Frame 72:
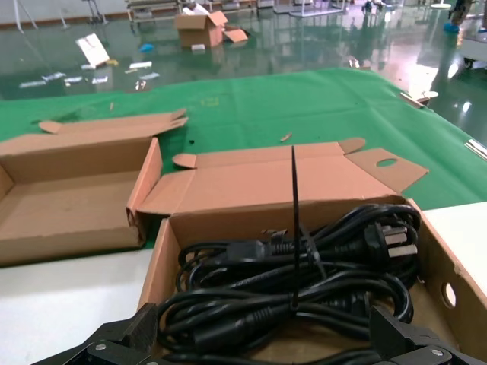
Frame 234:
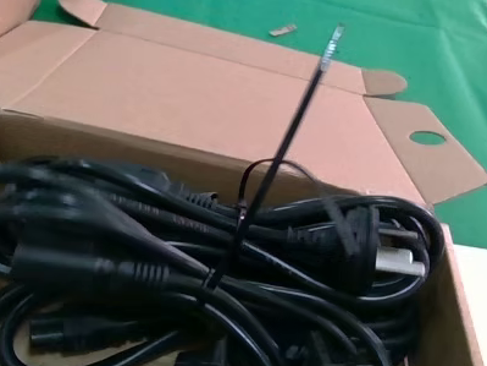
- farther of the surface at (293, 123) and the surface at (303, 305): The surface at (293, 123)
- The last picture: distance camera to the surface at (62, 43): 13.4 inches
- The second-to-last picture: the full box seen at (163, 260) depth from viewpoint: 10.6 inches
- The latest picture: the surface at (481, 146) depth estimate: 16.5 inches
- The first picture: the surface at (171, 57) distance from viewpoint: 150.4 inches
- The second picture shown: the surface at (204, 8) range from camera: 17.8 inches
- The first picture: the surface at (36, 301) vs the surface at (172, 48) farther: The surface at (172, 48)
